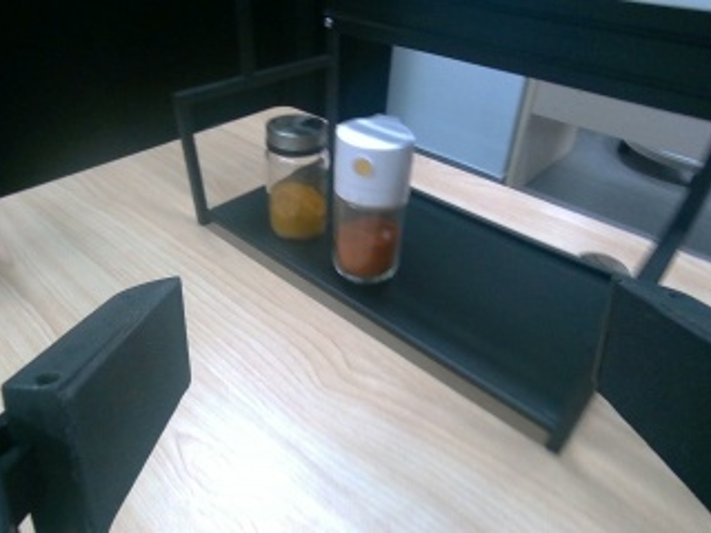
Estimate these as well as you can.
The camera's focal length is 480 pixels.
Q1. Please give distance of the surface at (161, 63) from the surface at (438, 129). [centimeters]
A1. Approx. 112.3 cm.

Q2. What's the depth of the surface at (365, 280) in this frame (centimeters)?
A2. Approx. 41.8 cm.

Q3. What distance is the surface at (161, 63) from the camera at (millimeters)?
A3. Approx. 1051 mm.

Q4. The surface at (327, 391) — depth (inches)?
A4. Approx. 13.5 in.

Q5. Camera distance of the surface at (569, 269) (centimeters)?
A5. Approx. 45.6 cm.

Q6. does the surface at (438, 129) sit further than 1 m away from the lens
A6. Yep.

